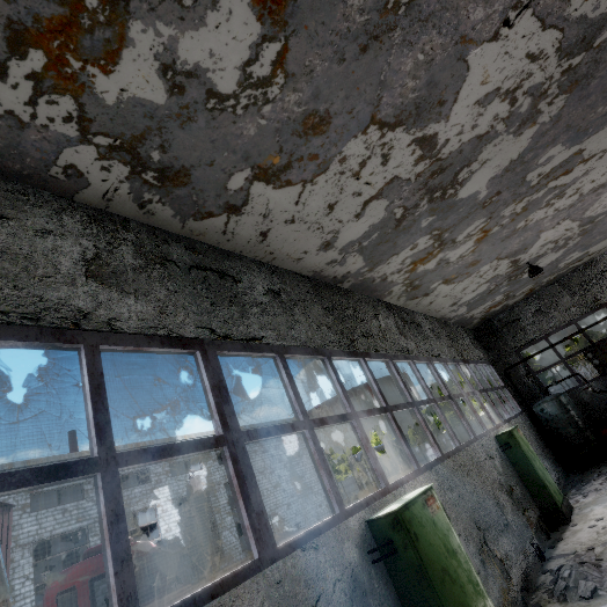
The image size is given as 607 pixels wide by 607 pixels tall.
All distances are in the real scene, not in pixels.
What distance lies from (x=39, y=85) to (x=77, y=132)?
0.50 metres

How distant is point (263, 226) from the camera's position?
6.06m

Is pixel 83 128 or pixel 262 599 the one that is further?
pixel 83 128

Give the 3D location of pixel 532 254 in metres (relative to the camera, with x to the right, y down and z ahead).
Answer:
(7.66, -1.64, 12.43)

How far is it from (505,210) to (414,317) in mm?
4329

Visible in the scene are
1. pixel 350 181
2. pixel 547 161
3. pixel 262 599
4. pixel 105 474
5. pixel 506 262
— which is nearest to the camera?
pixel 105 474

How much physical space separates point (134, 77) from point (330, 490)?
5095 millimetres

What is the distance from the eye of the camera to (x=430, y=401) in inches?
352

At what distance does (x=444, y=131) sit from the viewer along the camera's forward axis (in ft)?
19.1

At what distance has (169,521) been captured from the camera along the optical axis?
2600 centimetres

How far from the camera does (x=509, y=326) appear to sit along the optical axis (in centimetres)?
1768

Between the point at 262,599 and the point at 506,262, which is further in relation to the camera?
the point at 506,262

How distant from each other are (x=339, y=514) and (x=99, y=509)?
9.32 feet

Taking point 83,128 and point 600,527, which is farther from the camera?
point 600,527

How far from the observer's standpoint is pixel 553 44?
5215 millimetres

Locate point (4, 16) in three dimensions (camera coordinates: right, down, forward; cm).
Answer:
(-232, -222, 286)

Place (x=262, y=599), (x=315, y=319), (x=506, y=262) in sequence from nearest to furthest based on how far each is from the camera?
(x=262, y=599)
(x=315, y=319)
(x=506, y=262)

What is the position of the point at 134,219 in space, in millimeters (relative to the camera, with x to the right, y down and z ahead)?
(-2253, -1121, 4951)

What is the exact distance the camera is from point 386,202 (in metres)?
6.81

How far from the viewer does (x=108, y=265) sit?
13.7ft

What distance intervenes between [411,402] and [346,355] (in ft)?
6.97

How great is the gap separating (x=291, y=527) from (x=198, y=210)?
3505 cm

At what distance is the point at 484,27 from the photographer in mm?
4566
